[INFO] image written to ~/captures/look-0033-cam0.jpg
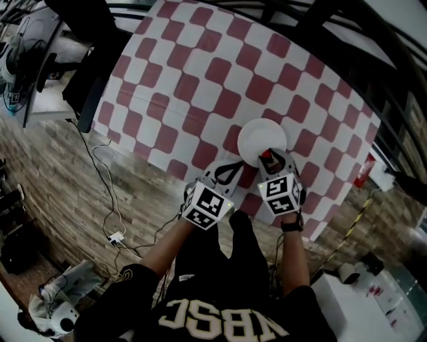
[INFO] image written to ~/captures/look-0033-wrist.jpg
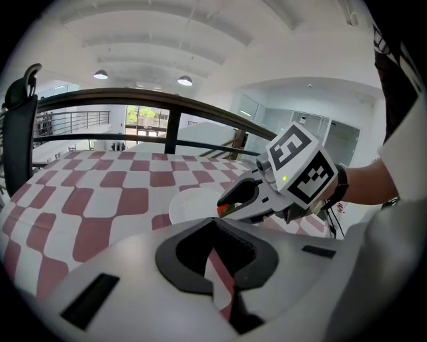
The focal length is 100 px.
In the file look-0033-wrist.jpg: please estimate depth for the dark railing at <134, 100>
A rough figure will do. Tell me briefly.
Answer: It's roughly 0.3 m from the lens.
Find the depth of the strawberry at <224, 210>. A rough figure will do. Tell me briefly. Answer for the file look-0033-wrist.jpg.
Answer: Depth: 0.2 m.
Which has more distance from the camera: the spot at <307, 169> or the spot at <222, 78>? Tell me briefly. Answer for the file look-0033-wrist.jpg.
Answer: The spot at <222, 78> is the farther one.
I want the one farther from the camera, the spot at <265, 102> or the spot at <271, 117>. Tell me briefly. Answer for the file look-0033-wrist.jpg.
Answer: My answer is the spot at <271, 117>.
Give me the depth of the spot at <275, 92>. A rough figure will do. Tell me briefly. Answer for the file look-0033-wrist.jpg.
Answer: 2.0 m or so.
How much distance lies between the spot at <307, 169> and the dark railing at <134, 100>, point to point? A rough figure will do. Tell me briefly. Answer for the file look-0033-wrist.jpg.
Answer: Just about 0.6 m.
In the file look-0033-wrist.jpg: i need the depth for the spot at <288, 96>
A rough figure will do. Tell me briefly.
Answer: About 1.9 m.
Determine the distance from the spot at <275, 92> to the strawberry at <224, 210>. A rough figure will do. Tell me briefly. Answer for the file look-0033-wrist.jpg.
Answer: That's roughly 3.3 m.
